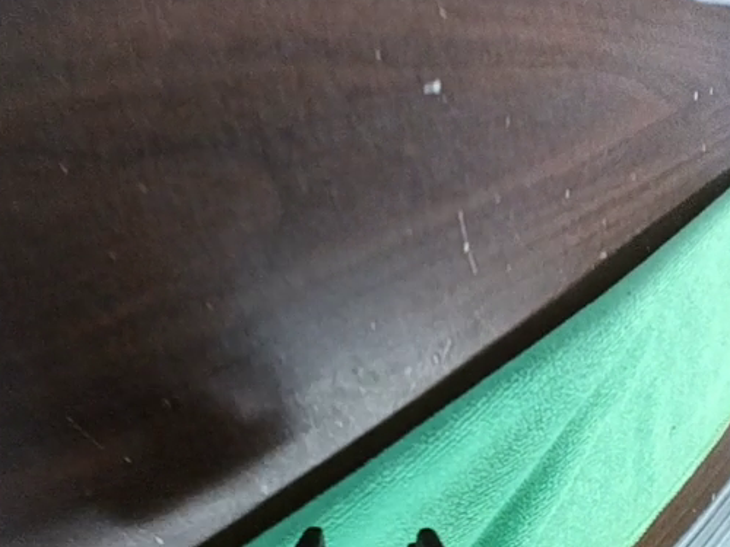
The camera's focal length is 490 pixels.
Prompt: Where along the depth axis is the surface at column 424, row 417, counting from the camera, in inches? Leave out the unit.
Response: 5.3

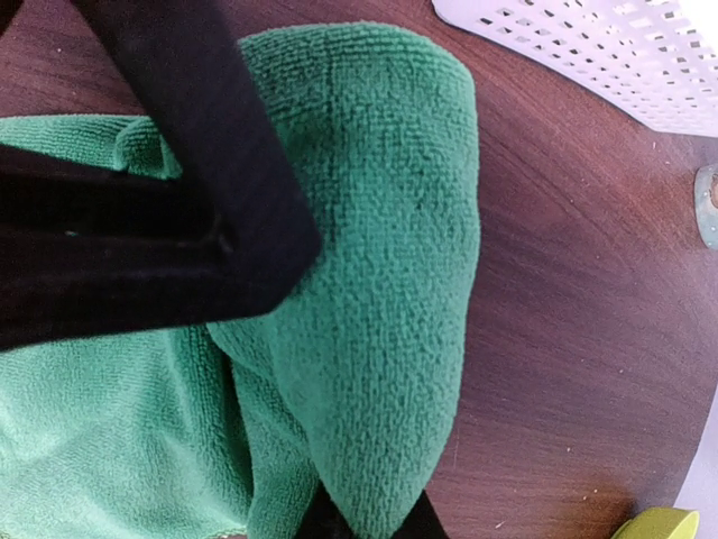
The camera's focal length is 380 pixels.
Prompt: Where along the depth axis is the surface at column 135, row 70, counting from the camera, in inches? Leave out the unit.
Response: 1.0

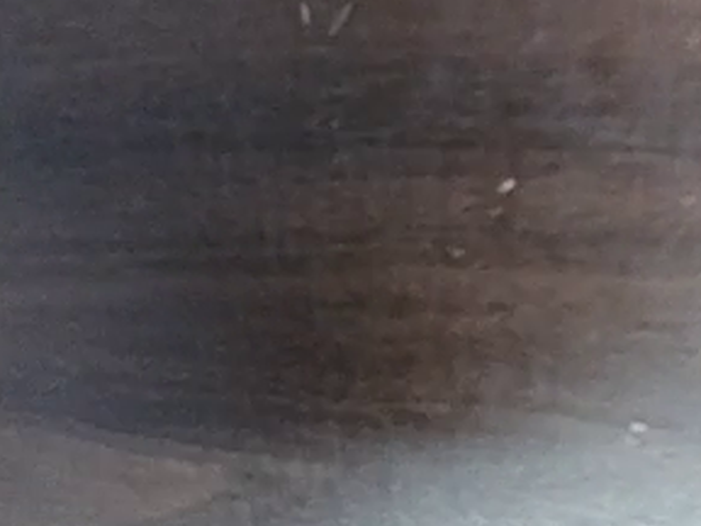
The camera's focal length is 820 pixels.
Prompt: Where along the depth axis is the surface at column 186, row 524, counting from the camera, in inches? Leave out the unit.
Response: 5.9

